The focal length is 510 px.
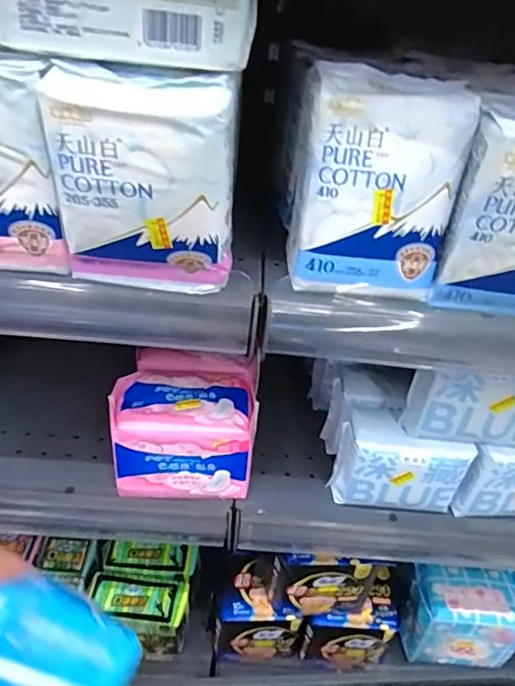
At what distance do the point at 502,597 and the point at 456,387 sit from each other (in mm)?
408

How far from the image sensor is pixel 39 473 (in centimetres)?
49.7

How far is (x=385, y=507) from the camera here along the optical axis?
48.9cm

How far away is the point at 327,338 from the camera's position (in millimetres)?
351

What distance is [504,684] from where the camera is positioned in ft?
1.69

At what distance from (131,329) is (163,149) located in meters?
0.13

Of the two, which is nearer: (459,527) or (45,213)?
(45,213)

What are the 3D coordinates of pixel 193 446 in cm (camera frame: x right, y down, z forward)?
(-5.6, 9.1, 44.9)

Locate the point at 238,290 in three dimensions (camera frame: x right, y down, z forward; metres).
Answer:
(-0.013, -0.035, 0.345)

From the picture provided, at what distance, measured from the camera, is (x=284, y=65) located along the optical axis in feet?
1.90

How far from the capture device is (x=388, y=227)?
32.1cm

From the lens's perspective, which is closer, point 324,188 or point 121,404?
point 324,188

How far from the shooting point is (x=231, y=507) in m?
0.49

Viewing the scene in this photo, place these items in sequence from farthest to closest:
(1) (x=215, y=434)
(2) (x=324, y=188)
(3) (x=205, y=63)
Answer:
(1) (x=215, y=434) → (2) (x=324, y=188) → (3) (x=205, y=63)

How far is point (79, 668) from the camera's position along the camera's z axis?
312 millimetres

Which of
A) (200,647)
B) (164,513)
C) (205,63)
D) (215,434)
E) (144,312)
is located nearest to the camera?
(205,63)

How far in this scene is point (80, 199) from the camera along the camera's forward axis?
290 millimetres

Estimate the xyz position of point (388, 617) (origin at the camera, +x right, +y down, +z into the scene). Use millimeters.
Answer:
(163, 340, 635)

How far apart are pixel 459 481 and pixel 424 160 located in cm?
29.6

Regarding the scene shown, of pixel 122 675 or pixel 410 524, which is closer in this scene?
pixel 122 675

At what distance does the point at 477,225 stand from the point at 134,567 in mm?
590

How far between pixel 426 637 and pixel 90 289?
1.960 feet

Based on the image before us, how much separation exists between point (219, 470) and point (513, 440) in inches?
10.25
